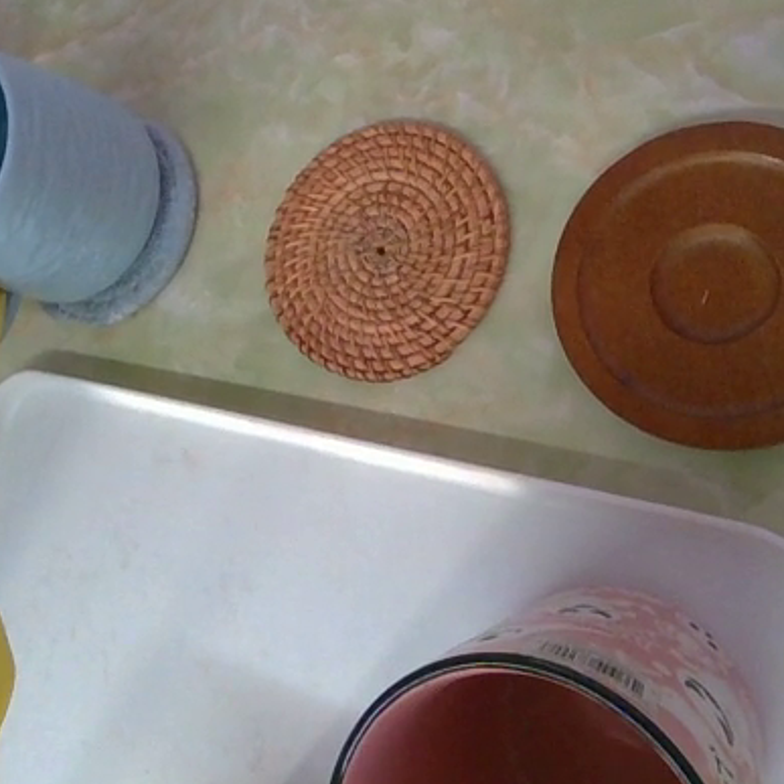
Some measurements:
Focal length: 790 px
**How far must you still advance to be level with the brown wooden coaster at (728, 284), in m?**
0.173 meters

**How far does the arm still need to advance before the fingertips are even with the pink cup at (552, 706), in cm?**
11.3 centimeters

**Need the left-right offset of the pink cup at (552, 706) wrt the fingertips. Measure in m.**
right 0.053 meters

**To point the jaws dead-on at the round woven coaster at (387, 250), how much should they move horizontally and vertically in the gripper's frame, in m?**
left 0.001 meters; down 0.036 meters

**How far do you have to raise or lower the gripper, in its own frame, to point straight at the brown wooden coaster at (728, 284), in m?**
down 0.026 meters

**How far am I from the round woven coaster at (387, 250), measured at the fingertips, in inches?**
9.3 inches

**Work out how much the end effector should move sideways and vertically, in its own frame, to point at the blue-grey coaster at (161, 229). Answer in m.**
left 0.107 meters; down 0.044 meters

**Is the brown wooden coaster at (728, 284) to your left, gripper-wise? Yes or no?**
no

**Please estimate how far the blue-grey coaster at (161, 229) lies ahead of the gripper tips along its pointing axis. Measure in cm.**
28.5 centimeters

